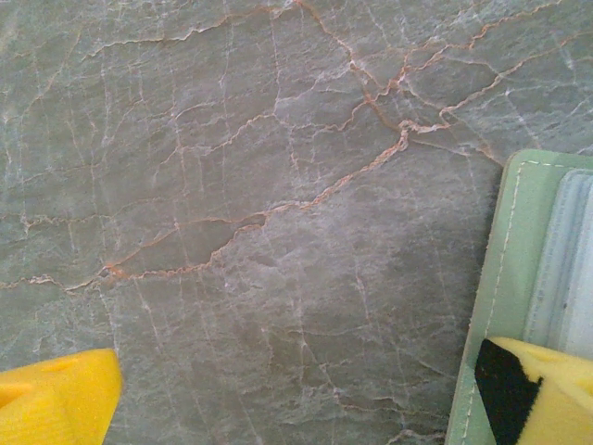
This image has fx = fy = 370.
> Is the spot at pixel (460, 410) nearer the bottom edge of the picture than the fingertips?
yes
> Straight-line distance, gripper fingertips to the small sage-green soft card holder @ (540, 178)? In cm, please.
8.3
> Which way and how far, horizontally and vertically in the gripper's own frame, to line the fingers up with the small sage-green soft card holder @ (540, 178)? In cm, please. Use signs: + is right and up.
[6.7, 4.0]
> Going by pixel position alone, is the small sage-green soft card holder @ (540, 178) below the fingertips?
no
